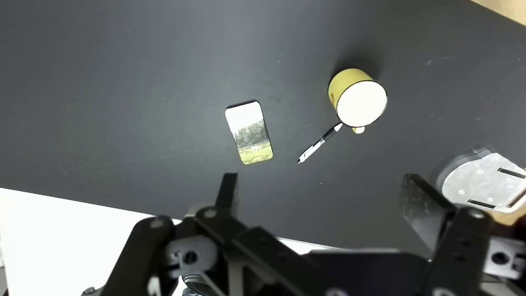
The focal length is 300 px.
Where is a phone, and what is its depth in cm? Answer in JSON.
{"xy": [245, 120], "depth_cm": 64.8}
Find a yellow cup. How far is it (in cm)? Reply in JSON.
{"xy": [356, 93], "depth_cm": 54.5}
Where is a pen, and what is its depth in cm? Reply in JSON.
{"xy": [313, 148], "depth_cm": 70.8}
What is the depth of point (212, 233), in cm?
10.5
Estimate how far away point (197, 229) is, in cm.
11.1
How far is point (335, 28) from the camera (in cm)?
56.6
